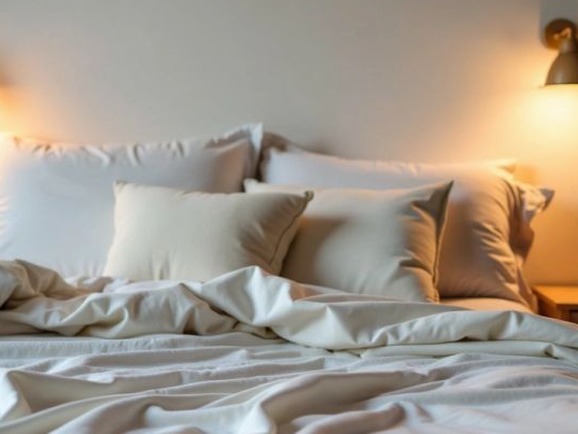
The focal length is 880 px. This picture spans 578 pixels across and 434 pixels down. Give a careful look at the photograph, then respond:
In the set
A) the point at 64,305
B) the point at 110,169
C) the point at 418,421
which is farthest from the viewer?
the point at 110,169

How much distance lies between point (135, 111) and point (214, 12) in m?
0.48

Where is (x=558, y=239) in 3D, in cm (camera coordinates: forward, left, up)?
(328, -100, -8)

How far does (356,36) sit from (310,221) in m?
0.93

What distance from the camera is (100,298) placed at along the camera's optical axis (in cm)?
201

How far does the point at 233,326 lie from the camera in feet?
6.77

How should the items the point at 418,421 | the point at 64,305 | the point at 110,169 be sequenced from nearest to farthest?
the point at 418,421 < the point at 64,305 < the point at 110,169

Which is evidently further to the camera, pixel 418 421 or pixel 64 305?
pixel 64 305

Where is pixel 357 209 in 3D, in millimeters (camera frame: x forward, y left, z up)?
(2623, -205, 23)

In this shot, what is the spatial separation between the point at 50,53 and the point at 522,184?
182 centimetres

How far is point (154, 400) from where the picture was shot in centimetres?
142

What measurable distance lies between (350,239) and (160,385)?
1095 mm

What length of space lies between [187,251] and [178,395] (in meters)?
1.04

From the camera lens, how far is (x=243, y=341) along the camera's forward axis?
1.98 m

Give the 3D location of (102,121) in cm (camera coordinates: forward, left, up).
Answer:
(334, 71, 37)

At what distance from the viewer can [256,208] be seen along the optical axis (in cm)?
254

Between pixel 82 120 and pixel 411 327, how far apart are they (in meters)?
1.88

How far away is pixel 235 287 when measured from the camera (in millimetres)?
2054

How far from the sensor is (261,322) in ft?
6.51

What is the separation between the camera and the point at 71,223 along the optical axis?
9.61 ft

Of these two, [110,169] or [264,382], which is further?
[110,169]

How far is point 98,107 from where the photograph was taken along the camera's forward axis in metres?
3.33

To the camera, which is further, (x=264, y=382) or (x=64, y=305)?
(x=64, y=305)
